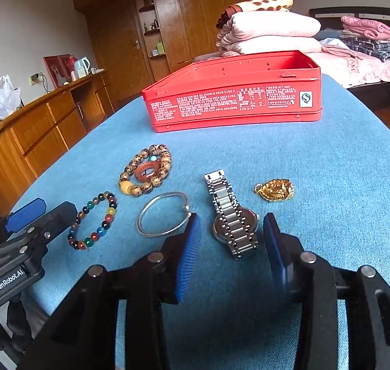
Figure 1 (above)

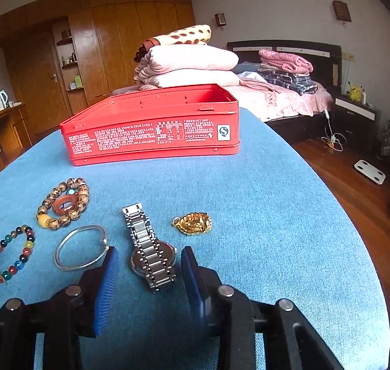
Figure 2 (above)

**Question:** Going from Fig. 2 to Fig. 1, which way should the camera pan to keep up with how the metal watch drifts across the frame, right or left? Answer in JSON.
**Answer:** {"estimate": "right"}

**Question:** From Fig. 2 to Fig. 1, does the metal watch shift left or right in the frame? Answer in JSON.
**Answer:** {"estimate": "right"}

